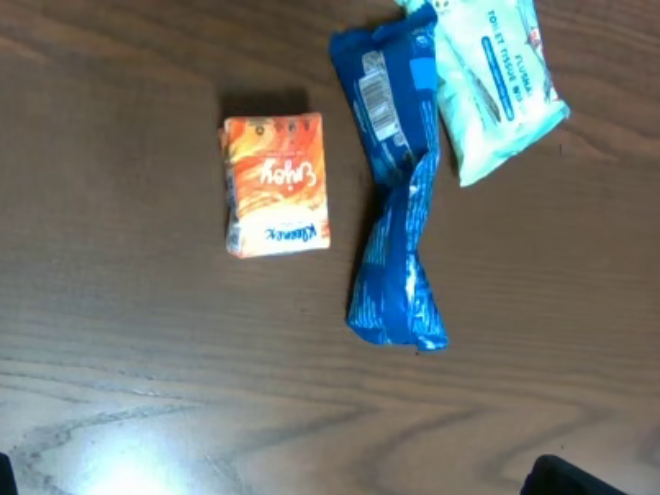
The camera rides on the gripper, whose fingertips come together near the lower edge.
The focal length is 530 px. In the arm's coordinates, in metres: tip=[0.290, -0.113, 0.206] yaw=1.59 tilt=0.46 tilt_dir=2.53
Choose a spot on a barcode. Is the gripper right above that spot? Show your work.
Barcode: at (377, 92)
Going straight down, the gripper lands at: (157, 320)
Gap right in the picture ≈ 0.116 m
Gap up in the picture ≈ 0.127 m
Picture right, in the arm's axes = (cos(yaw), sin(yaw)) = (cos(1.59), sin(1.59)) = (-0.019, 1.000)
Picture up, in the arm's axes = (-sin(yaw), cos(yaw)) = (-1.000, -0.019)
Move = gap right · picture right + gap up · picture up = 0.116 · (-0.019, 1.000) + 0.127 · (-1.000, -0.019) = (-0.129, 0.114) m
Target = tip + move = (0.290, -0.113) + (-0.129, 0.114) = (0.161, 0.001) m
Length of the move = √((-0.129)² + 0.114²) = 0.172 m
Lined up (within 0.02 m)? 0.172 ≥ 0.02, so no
